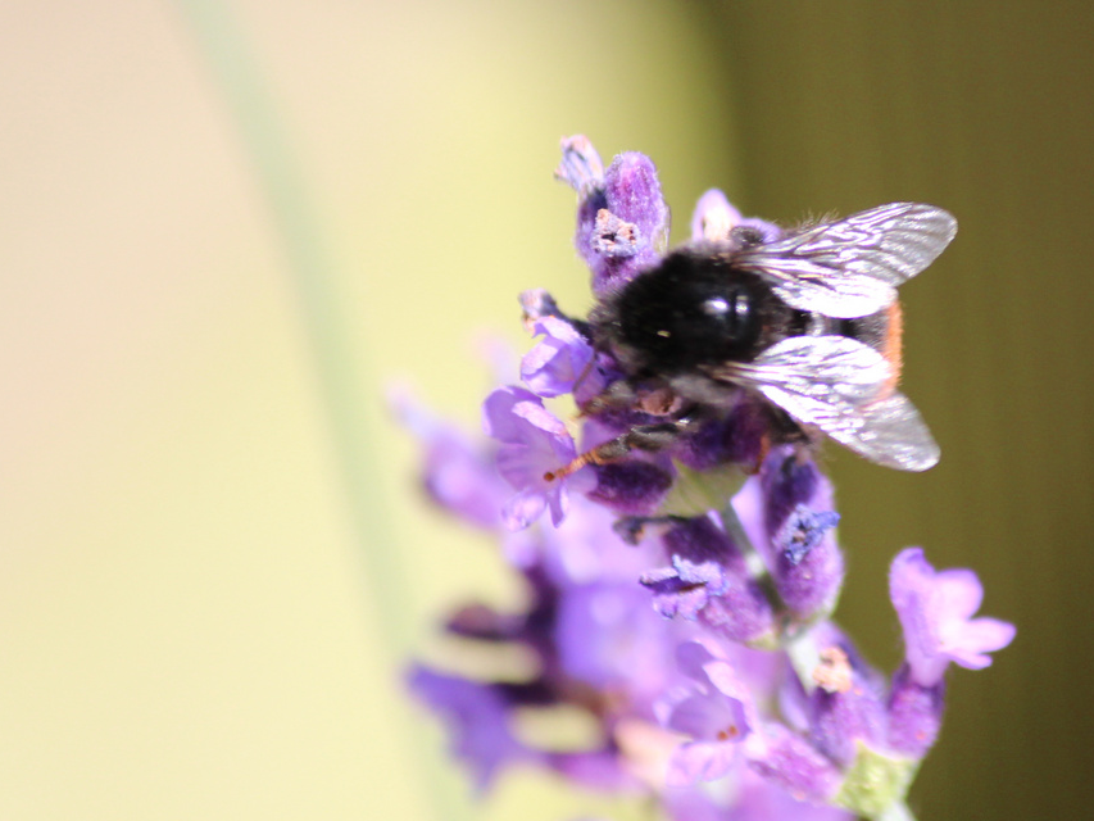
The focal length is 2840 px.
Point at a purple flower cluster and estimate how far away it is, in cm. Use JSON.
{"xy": [676, 606], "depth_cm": 13.9}
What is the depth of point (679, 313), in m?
0.149
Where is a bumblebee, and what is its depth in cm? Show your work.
Position in the image: (779, 334)
Endpoints: (612, 358), (899, 312)
Span in the image = √((899 - 612)² + (358 - 312)²) = 291 px
Real span ≈ 1.5 cm
Distance from the camera = focal length · real span / span in the image = 2840 · 1.5 / 291 = 14.6 cm
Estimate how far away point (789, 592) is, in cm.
14.4
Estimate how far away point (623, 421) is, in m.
0.145
